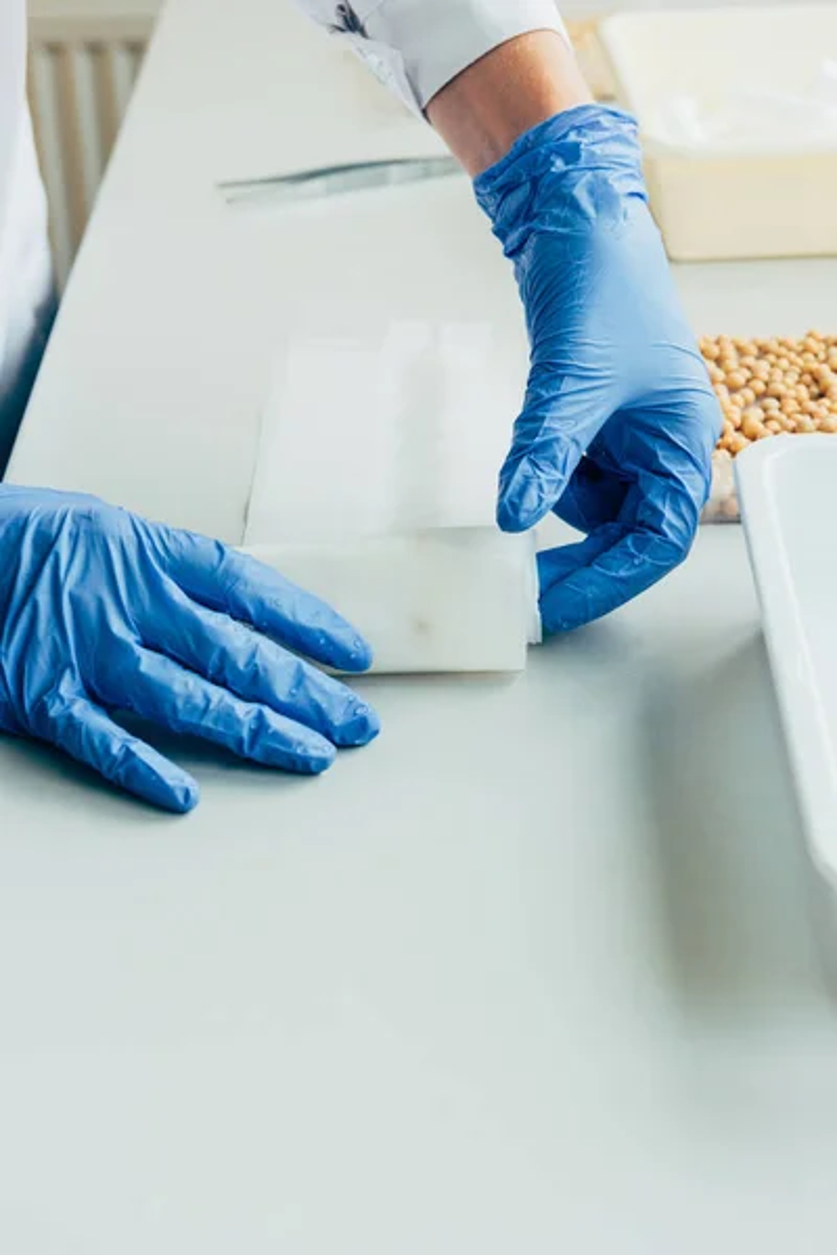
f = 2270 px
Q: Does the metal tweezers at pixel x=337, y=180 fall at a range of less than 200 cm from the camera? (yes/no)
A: Yes
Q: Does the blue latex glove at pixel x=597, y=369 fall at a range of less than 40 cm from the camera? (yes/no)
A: No
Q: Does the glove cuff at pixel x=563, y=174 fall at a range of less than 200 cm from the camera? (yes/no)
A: Yes
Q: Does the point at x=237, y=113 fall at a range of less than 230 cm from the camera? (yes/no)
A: Yes
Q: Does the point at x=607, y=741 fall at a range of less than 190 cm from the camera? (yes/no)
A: Yes
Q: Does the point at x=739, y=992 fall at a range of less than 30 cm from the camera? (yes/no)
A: No
